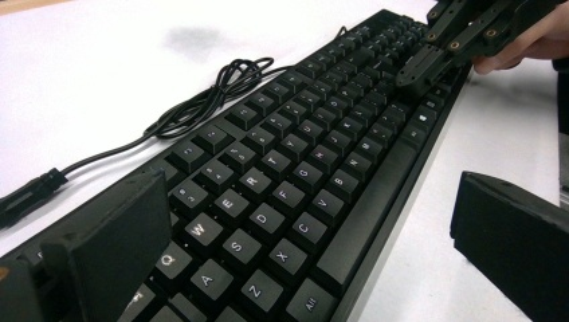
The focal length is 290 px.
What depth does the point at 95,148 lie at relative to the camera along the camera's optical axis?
0.187 meters

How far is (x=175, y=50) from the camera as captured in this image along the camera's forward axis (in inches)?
11.15

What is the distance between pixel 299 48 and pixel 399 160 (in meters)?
0.184

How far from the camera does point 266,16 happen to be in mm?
361

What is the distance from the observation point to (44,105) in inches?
8.19

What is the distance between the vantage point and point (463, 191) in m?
0.080

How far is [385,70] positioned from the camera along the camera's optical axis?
263 mm

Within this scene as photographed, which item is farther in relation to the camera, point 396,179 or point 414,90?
point 414,90

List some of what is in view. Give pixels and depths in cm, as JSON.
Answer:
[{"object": "plug", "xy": [26, 192], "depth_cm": 14.9}, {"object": "black keyboard", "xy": [302, 167], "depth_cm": 17.0}]

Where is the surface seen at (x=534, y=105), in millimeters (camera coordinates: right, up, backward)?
(253, 57, -293)

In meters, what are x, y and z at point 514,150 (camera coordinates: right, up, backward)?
(0.190, 0.008, -0.239)

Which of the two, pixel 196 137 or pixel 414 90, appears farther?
pixel 414 90

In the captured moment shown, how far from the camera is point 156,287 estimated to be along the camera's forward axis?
0.120 m

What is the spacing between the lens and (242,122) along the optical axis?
0.190m

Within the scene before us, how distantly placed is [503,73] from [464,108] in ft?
0.374

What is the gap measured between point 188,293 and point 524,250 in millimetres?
116

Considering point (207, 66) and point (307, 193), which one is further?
point (207, 66)

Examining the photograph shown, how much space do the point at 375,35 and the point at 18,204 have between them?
0.332 meters
